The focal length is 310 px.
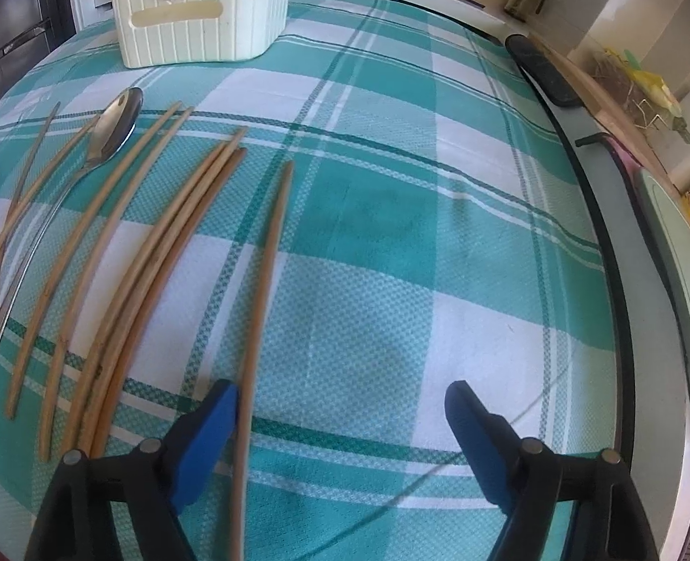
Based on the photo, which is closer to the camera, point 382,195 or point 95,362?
point 95,362

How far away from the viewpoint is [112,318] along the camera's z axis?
0.108m

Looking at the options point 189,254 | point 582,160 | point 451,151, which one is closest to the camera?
point 189,254

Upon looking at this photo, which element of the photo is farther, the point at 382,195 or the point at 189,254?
the point at 382,195

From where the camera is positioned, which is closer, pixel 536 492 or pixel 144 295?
pixel 536 492

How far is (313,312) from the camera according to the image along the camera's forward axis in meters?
0.133

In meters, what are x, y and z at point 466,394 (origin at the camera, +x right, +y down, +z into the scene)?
(0.042, 0.039, 0.094)

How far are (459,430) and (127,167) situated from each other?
221mm

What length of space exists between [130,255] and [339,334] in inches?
4.39

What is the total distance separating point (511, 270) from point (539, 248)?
4.0cm

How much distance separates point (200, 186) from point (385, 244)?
103 millimetres

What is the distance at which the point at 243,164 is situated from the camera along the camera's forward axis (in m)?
0.161

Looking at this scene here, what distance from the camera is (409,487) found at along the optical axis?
0.352 feet

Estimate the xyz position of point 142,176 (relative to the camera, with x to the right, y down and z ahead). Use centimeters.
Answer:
(-11.8, -6.3, 14.3)

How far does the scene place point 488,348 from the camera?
5.58 inches

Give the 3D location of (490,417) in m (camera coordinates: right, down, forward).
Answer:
(0.045, 0.042, 0.080)

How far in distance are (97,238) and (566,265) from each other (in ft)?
0.990

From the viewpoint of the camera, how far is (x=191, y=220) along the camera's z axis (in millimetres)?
138

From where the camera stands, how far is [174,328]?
0.118m

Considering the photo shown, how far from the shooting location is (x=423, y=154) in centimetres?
19.4

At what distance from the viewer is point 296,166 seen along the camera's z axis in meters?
0.167

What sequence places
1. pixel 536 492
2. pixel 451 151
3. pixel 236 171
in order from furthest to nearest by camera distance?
pixel 451 151 > pixel 236 171 > pixel 536 492

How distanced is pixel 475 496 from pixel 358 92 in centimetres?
28.2
